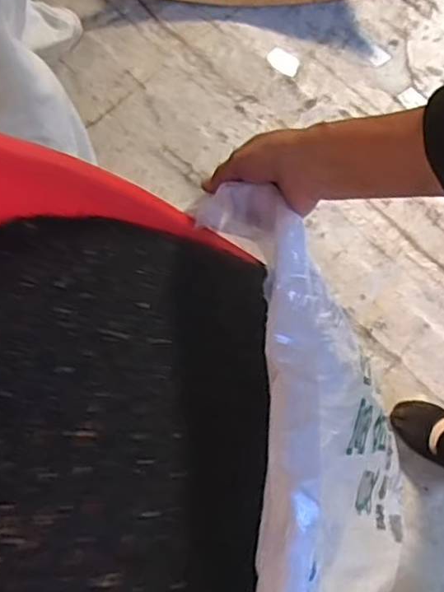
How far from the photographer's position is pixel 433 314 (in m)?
1.256

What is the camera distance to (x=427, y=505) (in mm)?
1171

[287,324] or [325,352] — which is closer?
[287,324]

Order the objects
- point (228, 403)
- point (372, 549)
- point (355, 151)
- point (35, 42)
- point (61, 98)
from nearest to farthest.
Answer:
point (355, 151) < point (228, 403) < point (372, 549) < point (61, 98) < point (35, 42)

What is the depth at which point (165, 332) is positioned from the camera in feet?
1.689

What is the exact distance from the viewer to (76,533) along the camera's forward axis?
44.4 centimetres

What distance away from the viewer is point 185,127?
1.399 metres

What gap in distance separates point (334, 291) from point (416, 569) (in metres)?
0.509

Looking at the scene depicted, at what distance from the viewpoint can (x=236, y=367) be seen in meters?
0.547

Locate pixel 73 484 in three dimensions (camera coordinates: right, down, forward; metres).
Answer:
(-0.096, 0.121, 0.451)

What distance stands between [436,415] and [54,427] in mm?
906

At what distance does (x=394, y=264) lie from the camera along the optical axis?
1294 millimetres

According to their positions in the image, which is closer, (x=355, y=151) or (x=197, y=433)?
(x=355, y=151)

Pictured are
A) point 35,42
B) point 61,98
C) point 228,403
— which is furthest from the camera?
point 35,42

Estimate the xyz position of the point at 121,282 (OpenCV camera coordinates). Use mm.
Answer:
(-77, -12, 501)

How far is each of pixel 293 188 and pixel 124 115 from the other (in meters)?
1.045

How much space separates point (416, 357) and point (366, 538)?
61.4cm

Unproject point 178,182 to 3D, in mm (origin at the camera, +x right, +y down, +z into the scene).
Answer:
(-95, -251, 1360)

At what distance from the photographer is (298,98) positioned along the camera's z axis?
138.3 centimetres

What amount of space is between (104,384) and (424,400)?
890mm

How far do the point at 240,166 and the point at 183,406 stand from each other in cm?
19.3

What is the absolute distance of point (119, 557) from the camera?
0.457m

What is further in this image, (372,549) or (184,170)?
(184,170)
